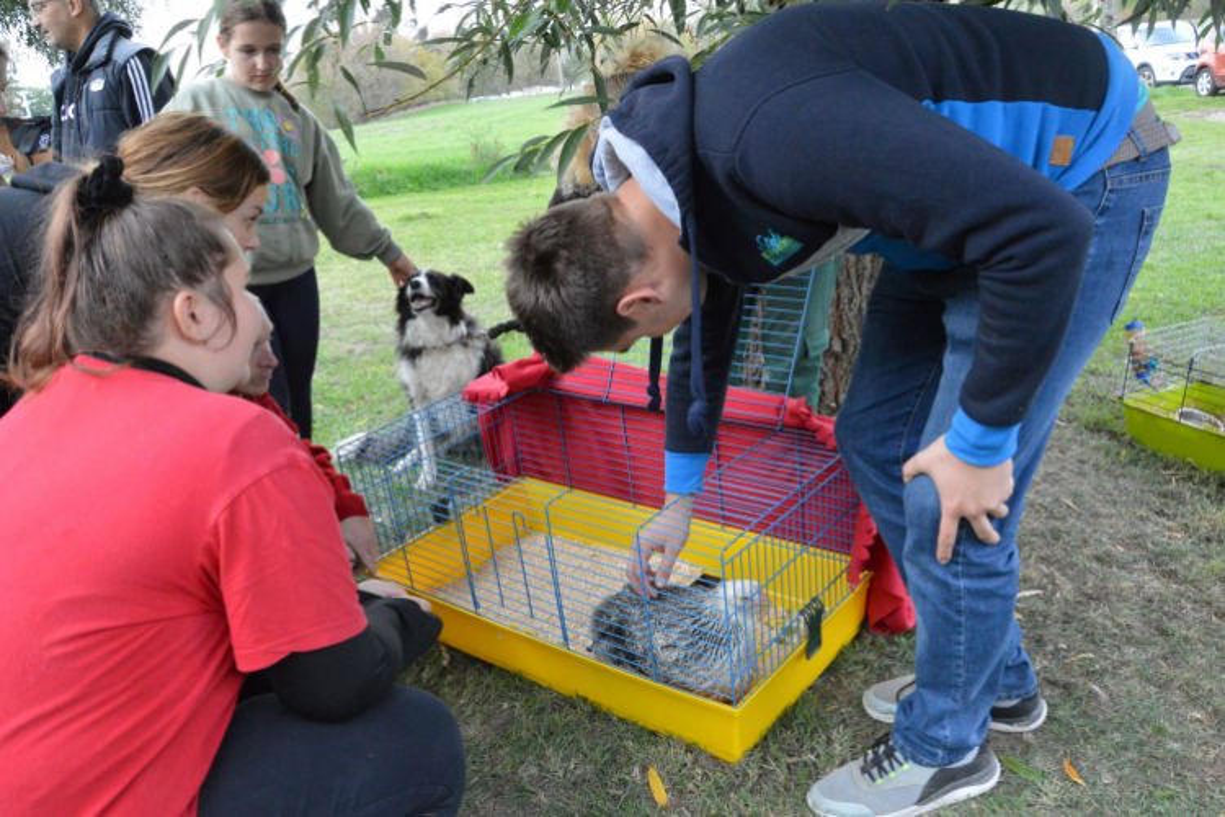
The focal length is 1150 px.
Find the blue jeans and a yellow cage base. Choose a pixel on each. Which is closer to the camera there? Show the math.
Blue jeans: at (923, 409), depth ≈ 176.4 cm
Yellow cage base: at (585, 670), depth ≈ 206.0 cm
Compare the depths: 176.4 < 206.0
Closer to the camera: blue jeans
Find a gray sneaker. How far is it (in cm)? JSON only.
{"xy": [1000, 714], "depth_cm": 195.2}
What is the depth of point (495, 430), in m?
2.728
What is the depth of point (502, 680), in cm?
219.1
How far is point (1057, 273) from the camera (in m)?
1.347
